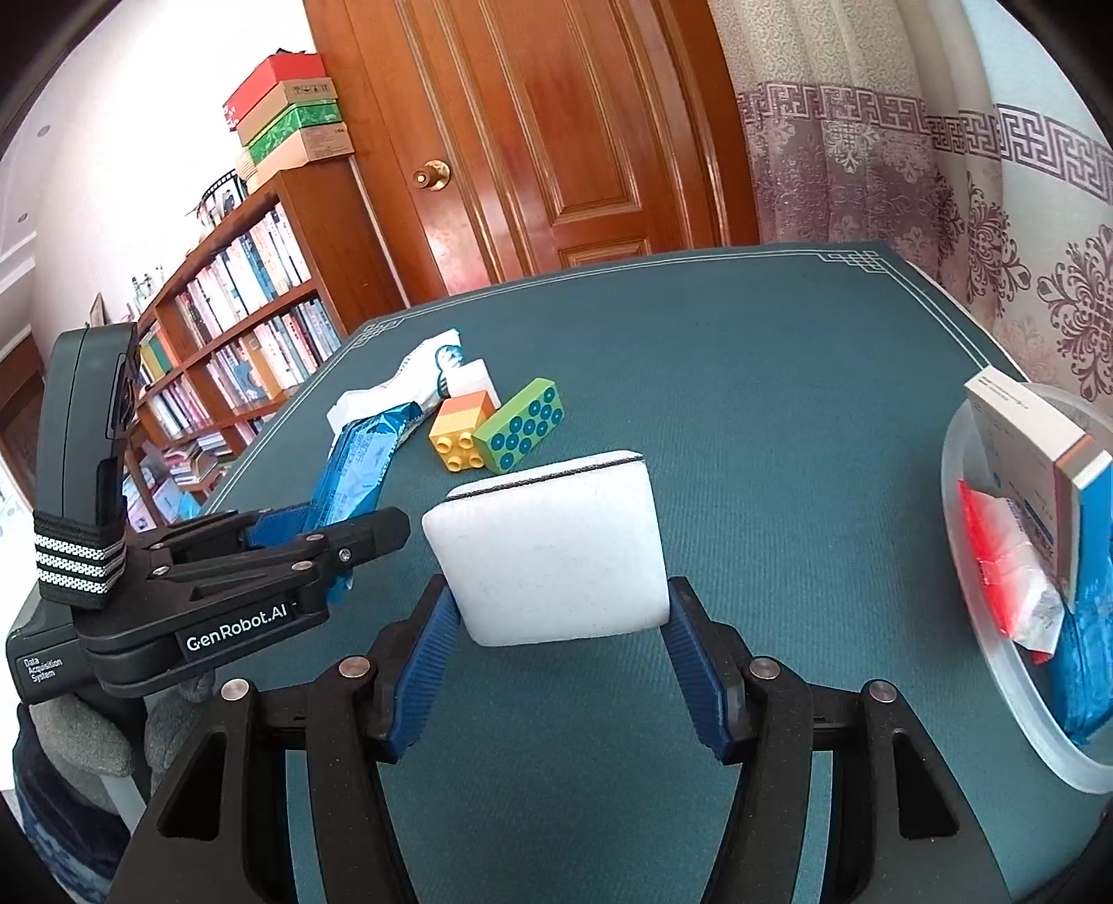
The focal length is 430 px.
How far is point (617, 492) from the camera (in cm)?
9.9
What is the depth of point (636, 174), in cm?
68.5
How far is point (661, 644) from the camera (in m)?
0.154
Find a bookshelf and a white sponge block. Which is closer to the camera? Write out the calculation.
Bookshelf: pixel (229, 356), depth ≈ 99.5 cm
White sponge block: pixel (554, 551), depth ≈ 10.3 cm
Compare the depths: 10.3 < 99.5
Closer to the camera: white sponge block
